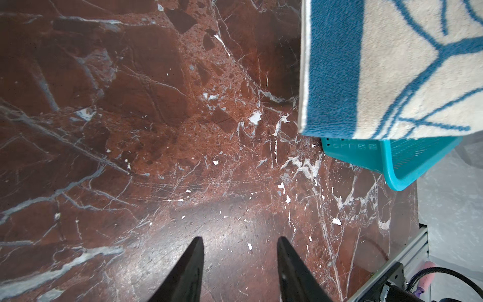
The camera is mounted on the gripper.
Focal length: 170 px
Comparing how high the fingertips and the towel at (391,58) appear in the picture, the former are lower.
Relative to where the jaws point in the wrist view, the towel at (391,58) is 8.9 centimeters up.
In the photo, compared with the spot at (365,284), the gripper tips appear higher.
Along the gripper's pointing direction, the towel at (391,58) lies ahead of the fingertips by 10.0 centimeters.
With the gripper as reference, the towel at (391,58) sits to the right.
